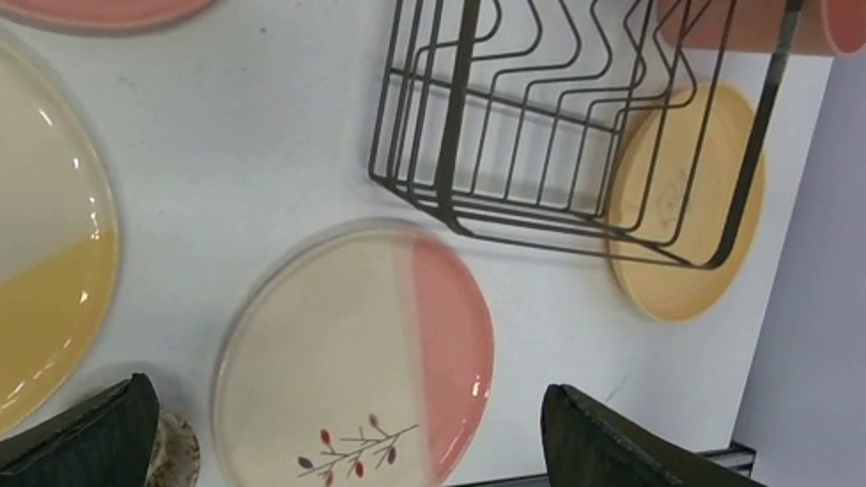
Measured only along the gripper's pointing direction, how far away from the fingertips is the plate located at (360,356) in cm?
Around 18.0 centimetres.
left or right of the gripper, the dish rack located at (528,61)?
Right.
If the gripper moves 60 centimetres in the direction it points, is it still short of the dish rack, or not? Yes or no?
No.
